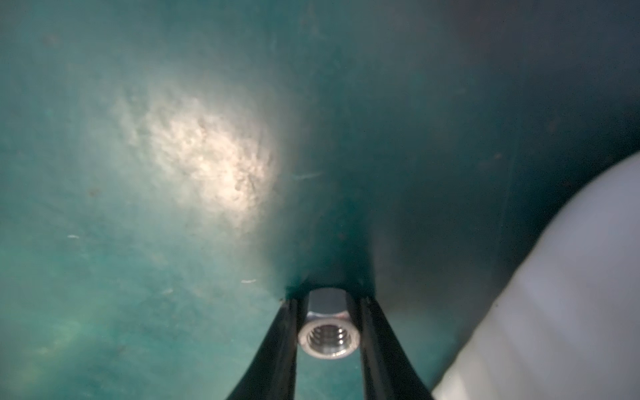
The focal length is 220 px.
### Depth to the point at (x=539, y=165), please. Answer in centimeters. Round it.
7 centimeters

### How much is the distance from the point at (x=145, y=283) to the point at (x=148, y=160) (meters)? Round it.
0.05 meters

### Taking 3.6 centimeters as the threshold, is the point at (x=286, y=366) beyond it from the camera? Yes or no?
Yes

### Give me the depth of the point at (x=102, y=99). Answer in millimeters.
62 millimeters

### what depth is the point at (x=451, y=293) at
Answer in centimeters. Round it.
9 centimeters

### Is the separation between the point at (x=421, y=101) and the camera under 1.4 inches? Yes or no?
No

